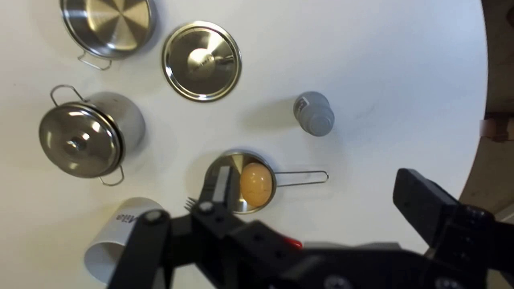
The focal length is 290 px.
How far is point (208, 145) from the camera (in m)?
0.409
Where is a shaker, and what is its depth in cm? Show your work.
Pixel: (313, 111)
Opposite edges: (298, 121), (329, 107)
Apparent span = √((329 − 298)² + (121 − 107)²) = 34 px
Physical span ≈ 3.8 cm
Distance = focal length × physical span / apparent span = 290 × 3.8 / 34 = 32.4 cm
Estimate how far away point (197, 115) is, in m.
0.394
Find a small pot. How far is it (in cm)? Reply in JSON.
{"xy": [91, 127], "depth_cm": 32.4}
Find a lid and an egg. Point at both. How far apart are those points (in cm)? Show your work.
Lid: pixel (200, 51), depth ≈ 36.0 cm
Egg: pixel (255, 181), depth ≈ 38.7 cm
Gap across the image ≈ 17.5 cm
Depth gap = 38.7 − 36.0 = 2.7 cm
Straight-line distance = √(gap across the image² + depth gap²) = √(17.5² + 2.7²) = 17.7 cm
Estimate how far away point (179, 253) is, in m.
0.111
